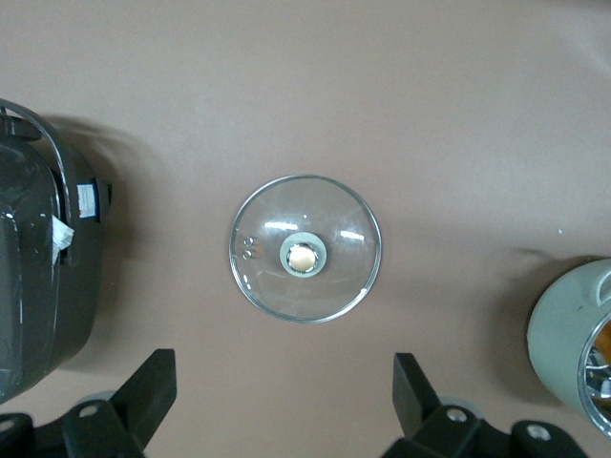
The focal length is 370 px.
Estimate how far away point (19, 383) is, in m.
0.44
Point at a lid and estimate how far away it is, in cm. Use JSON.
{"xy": [306, 243], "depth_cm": 54.8}
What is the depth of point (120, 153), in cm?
57.7
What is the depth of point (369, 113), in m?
0.56
